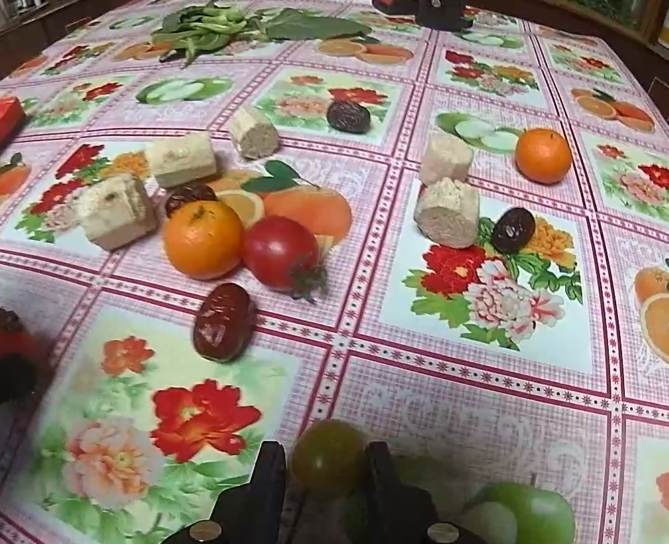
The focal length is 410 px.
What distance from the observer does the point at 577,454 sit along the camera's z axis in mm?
128

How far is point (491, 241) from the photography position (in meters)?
0.19

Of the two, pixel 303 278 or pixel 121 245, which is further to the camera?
pixel 121 245

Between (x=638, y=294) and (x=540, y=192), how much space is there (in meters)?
0.08

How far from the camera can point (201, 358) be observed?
0.15 meters

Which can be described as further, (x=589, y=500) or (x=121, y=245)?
(x=121, y=245)

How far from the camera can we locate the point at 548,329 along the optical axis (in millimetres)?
165

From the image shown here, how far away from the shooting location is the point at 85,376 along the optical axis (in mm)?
147

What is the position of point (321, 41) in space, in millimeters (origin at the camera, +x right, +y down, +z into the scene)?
(-11, -232, 364)

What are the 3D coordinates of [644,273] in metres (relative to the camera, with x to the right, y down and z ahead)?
(0.172, -0.009, 0.183)

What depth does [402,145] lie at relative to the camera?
9.71 inches

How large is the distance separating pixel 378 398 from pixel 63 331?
0.14 m

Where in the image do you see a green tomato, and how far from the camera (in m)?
(328, 458), 0.113 m

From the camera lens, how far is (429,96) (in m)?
0.30

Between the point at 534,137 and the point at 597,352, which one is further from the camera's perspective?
the point at 534,137

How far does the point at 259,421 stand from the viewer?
0.14 meters

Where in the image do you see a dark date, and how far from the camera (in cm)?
(222, 322), 14.6 cm

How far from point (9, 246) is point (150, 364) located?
146mm

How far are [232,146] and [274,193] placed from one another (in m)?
0.06

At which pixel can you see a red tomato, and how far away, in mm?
(281, 252), 158 mm
